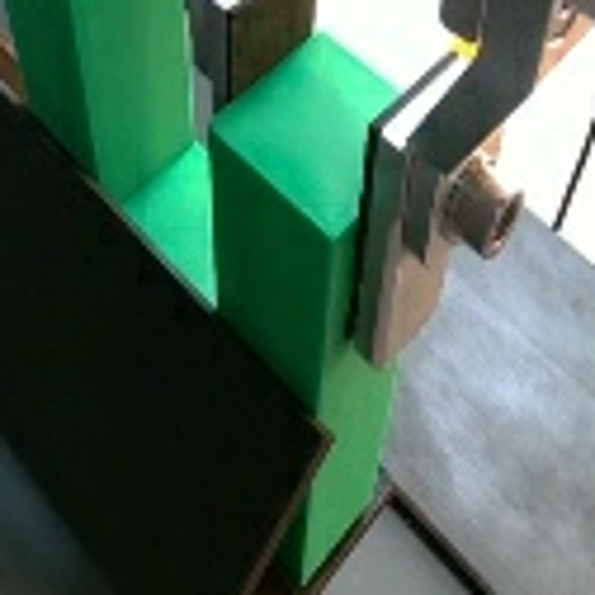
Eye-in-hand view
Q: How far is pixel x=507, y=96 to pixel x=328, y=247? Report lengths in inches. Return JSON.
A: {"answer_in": 1.3}
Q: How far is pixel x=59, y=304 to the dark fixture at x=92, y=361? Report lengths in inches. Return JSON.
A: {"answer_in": 0.5}
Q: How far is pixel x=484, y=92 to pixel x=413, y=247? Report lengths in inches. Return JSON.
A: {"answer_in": 0.8}
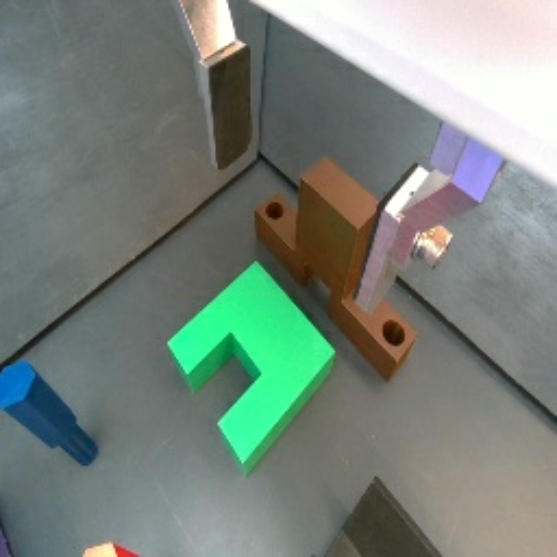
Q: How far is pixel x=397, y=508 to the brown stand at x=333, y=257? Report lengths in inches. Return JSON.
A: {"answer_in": 5.7}
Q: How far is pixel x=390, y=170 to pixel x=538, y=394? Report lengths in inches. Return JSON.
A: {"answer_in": 7.9}
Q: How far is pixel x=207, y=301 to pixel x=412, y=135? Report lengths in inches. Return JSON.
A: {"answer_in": 9.4}
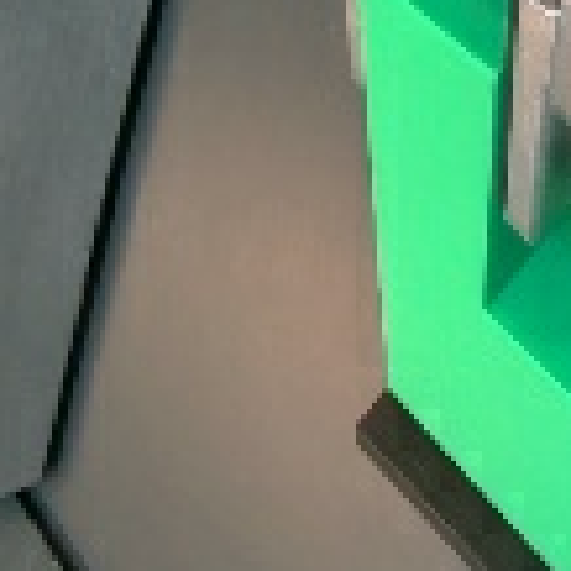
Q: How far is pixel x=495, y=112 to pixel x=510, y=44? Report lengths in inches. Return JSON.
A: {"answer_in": 0.3}
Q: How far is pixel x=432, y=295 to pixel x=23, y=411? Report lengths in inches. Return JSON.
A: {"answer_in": 9.4}
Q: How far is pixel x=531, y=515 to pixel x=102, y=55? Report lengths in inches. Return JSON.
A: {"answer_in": 8.0}
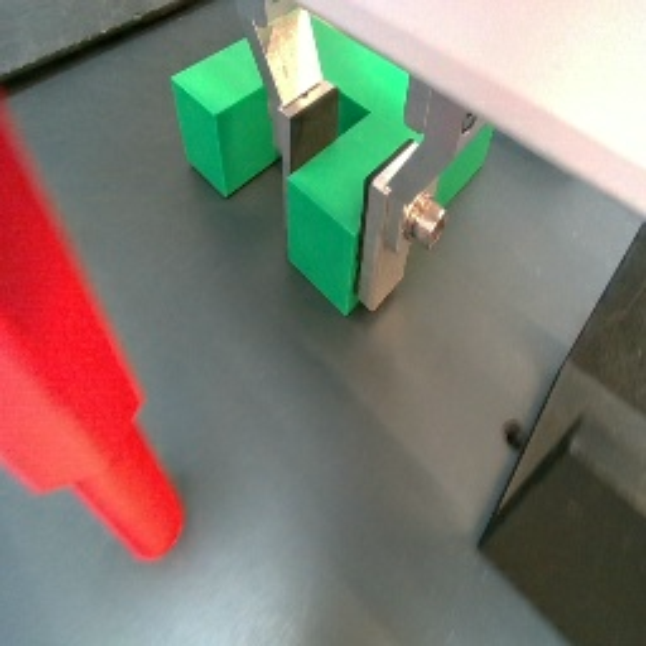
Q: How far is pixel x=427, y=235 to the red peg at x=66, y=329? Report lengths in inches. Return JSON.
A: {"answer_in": 3.8}
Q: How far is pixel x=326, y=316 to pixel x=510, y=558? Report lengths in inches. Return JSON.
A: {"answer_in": 3.1}
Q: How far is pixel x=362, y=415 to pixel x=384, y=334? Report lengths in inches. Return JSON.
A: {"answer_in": 1.0}
